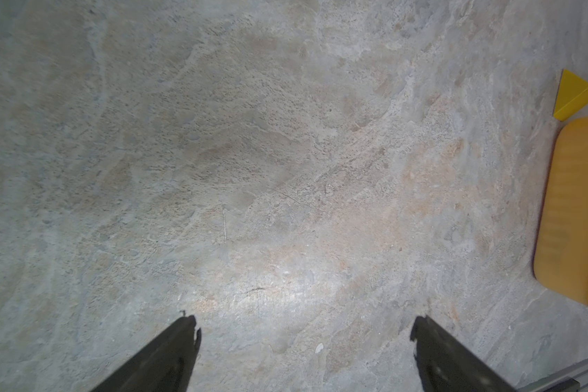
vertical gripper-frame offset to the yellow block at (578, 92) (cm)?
Up 6.1cm.

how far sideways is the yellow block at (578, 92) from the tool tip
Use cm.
Right 34.3cm.

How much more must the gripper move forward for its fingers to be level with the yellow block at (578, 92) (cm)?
25.4cm.

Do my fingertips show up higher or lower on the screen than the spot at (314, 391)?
Higher.

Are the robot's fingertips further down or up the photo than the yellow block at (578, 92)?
Down.

